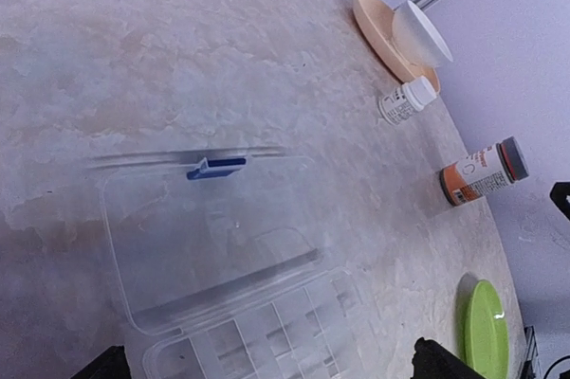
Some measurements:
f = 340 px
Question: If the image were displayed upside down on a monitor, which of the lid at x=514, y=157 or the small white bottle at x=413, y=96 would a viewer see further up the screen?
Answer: the lid

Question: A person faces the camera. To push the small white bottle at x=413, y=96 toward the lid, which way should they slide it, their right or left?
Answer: left

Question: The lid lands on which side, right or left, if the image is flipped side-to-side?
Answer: left

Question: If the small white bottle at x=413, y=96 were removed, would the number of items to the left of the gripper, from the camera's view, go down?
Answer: no

